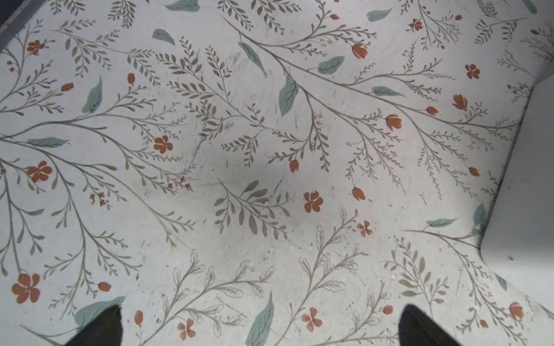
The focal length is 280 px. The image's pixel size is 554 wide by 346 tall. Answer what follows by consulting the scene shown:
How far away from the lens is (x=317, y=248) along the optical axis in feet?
0.72

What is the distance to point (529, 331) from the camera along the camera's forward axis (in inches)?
9.00

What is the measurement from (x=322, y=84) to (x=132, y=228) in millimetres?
194

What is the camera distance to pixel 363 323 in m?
0.21

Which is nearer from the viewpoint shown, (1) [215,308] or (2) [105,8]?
(1) [215,308]

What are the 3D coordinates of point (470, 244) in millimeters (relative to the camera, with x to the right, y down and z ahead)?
(156, 54, 240)

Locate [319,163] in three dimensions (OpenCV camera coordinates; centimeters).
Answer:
(3.4, -0.8, 23.7)

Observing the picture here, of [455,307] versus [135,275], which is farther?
[455,307]

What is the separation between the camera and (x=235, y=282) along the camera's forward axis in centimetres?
20.2

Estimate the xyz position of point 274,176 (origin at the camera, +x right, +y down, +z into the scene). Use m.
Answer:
(-0.003, 0.002, 0.227)

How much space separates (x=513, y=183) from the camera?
0.792 ft

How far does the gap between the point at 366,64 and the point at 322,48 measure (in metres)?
0.04

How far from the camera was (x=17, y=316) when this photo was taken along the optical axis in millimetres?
174

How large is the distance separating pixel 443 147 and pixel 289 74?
151 millimetres

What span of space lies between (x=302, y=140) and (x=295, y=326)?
0.435 feet

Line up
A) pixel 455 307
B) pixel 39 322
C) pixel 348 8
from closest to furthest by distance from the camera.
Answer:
pixel 39 322, pixel 455 307, pixel 348 8

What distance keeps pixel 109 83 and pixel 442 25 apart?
1.086ft

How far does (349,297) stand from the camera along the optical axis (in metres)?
0.21

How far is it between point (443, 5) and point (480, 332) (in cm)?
29.4

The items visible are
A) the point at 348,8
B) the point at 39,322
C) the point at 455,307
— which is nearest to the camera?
the point at 39,322

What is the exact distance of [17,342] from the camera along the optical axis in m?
0.17

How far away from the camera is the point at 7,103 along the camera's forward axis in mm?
206

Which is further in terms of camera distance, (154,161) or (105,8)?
(105,8)
